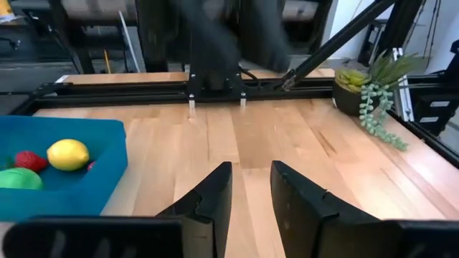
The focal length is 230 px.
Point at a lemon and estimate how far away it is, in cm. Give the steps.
Position in the image: (67, 153)
Opposite edges: (68, 139), (68, 170)
Size in the image = 170 - 139 = 31 px
Real size ≈ 4.2 cm
Distance from the camera = focal length * real size / size in the image = 230 * 4.2 / 31 = 31.2 cm
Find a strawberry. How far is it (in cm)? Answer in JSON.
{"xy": [27, 160], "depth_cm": 30.1}
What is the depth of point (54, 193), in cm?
21.7
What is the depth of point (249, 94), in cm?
49.4
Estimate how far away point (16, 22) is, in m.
1.310
